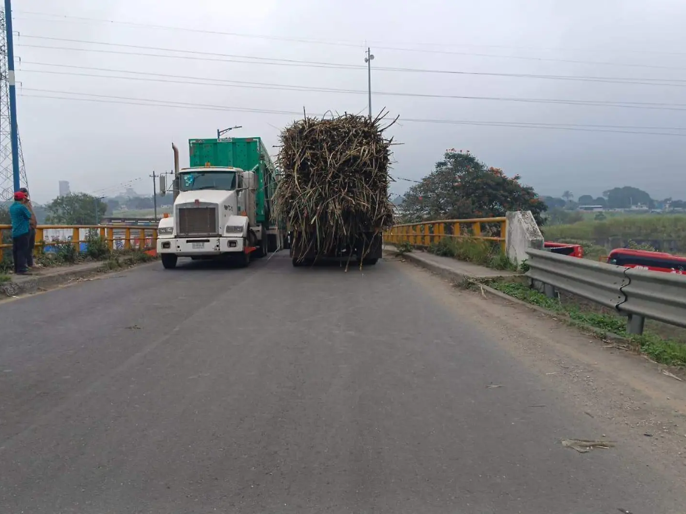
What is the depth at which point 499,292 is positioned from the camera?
11076 mm

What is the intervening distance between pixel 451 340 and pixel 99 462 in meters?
4.66

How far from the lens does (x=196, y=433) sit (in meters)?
4.35

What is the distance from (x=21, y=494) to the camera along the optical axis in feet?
11.1

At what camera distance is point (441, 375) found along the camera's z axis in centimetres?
597

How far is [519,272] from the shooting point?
1218 cm

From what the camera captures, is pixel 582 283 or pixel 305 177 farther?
pixel 305 177

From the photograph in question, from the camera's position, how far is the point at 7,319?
8549 mm

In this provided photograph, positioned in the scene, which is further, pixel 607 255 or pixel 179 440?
pixel 607 255

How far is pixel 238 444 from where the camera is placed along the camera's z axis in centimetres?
418

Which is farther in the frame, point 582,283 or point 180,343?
point 582,283

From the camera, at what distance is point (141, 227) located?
21681 mm

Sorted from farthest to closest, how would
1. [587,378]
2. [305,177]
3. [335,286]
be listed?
1. [305,177]
2. [335,286]
3. [587,378]

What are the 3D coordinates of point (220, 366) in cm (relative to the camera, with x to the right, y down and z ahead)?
(-124, 111, 614)

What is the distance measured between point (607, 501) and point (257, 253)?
17.7 m

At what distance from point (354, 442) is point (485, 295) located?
739cm

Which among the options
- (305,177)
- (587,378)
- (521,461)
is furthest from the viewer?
(305,177)

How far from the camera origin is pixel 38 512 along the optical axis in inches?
127

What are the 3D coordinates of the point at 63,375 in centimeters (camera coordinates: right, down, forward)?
(-270, 114, 574)

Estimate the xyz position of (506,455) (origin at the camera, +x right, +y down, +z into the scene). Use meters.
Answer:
(1.06, 1.30, 4.10)

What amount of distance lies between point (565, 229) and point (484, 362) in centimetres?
1791

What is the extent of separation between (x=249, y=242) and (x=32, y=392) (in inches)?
495

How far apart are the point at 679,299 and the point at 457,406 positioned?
2964 mm
